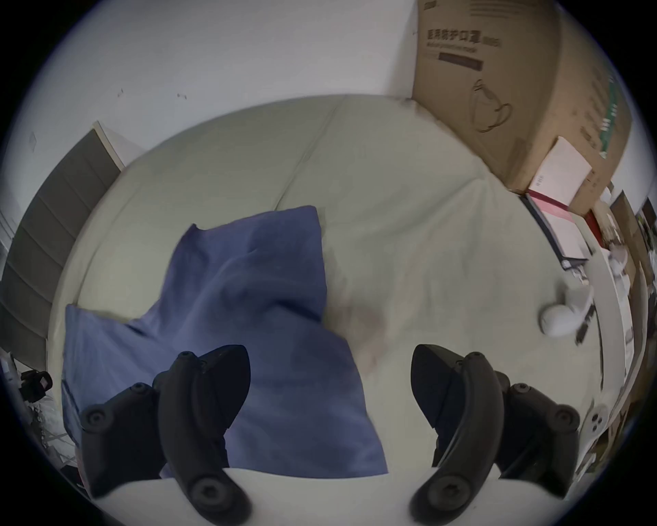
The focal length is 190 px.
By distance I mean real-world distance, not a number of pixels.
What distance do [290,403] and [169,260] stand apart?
21.8cm

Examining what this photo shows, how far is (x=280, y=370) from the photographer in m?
0.128

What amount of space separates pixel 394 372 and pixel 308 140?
0.371 meters

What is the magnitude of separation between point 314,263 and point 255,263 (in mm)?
72

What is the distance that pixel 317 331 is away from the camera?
0.474 feet

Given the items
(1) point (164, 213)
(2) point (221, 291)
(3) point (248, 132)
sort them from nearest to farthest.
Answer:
(2) point (221, 291) → (1) point (164, 213) → (3) point (248, 132)

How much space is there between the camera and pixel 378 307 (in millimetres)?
155

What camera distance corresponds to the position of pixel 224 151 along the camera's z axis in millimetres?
333

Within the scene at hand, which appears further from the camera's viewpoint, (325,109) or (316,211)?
(325,109)

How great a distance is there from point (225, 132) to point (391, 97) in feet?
1.932

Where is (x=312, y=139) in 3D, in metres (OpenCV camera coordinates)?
(-0.029, -0.230, 0.315)

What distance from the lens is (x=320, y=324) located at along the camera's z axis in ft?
0.494

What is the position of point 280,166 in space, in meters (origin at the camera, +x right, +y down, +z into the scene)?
(-0.074, -0.149, 0.271)

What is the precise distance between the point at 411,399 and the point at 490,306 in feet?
0.387

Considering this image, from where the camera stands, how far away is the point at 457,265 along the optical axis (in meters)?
0.170

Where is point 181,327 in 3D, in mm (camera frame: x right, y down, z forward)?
(-146, 64, 151)

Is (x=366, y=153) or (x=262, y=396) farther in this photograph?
(x=366, y=153)

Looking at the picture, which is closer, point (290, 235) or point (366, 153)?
point (290, 235)

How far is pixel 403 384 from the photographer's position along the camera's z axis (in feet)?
0.403

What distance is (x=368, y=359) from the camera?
13.5 cm

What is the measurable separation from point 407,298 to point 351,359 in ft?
0.229

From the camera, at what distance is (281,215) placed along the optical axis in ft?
0.656

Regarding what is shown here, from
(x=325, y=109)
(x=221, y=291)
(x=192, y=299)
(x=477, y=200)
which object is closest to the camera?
(x=192, y=299)
